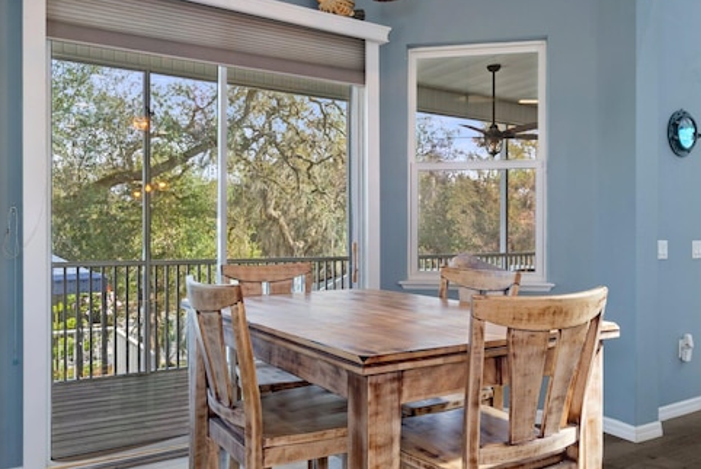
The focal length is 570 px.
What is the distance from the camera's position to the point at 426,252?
400 centimetres

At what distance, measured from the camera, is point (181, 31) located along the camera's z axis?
127 inches

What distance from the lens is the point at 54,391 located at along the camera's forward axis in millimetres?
4502

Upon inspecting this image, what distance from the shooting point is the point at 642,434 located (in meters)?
3.27

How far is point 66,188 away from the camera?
449 centimetres

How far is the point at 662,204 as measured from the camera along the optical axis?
3.60m

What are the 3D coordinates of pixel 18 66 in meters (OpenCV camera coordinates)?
(-1.60, -0.81, 2.83)

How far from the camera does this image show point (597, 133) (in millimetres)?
3545

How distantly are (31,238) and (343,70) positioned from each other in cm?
208

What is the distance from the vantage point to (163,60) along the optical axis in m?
4.57

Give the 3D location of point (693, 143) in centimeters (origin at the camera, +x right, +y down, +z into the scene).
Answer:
(231, -61, 372)

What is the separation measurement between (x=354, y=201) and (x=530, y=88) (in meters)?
1.44

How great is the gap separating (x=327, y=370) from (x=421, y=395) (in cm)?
28

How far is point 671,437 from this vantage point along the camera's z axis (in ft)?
10.8

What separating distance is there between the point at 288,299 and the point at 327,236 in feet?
4.66

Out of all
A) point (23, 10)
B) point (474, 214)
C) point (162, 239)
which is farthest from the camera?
point (162, 239)

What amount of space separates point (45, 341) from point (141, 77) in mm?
2612

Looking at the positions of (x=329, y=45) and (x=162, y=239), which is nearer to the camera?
(x=329, y=45)

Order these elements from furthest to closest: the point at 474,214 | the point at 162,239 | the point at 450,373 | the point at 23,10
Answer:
the point at 162,239 → the point at 474,214 → the point at 23,10 → the point at 450,373

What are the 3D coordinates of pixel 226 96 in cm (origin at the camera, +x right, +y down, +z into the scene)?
(-74, -82, 346)

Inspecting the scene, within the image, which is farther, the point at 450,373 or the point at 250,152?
the point at 250,152

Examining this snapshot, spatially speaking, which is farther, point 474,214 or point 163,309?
point 163,309

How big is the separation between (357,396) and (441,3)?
3.19 m
